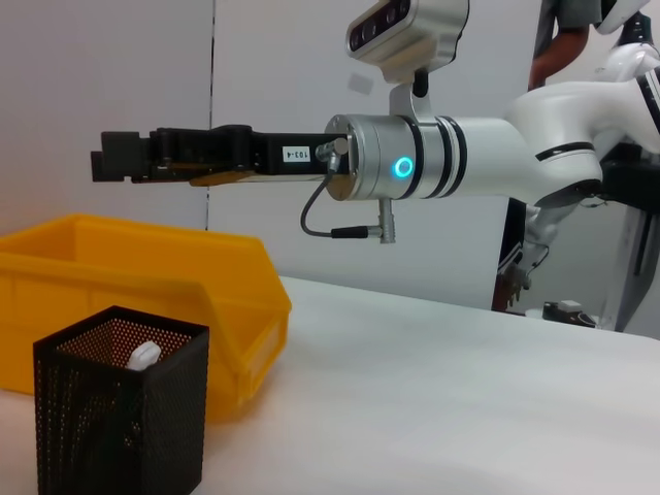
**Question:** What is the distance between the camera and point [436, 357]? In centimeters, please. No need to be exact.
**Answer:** Around 64cm.

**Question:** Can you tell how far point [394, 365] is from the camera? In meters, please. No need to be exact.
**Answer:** Around 0.61m.

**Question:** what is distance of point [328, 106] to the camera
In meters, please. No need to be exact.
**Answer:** Around 0.81m.

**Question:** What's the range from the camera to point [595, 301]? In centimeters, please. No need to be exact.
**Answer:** Around 253cm.

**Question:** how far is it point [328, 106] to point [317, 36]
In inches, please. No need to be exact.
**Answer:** Around 3in.

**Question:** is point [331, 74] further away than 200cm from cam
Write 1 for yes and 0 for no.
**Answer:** 0

